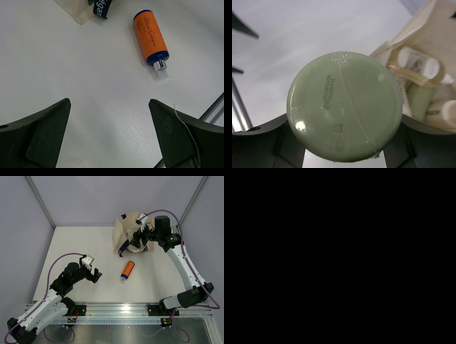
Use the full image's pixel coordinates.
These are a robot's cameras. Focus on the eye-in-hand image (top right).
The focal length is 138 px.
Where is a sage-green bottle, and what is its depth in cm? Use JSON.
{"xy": [344, 106], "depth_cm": 7.8}
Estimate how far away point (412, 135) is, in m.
0.07
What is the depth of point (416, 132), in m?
0.07
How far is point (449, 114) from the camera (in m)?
0.32
